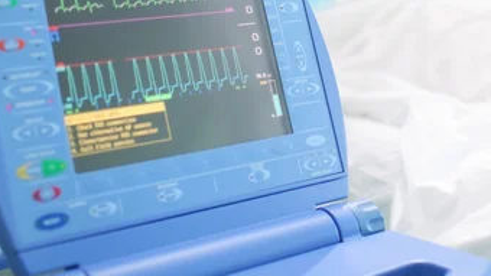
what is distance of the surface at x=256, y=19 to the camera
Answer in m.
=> approximately 1.478 metres
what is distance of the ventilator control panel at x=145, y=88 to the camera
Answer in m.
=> approximately 1.410 metres
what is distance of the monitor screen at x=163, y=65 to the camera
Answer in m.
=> approximately 1.425 metres
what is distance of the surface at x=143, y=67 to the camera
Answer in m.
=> approximately 1.415 metres
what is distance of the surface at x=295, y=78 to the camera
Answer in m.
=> approximately 1.475 metres
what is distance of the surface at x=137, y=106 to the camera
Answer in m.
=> approximately 1.400 metres
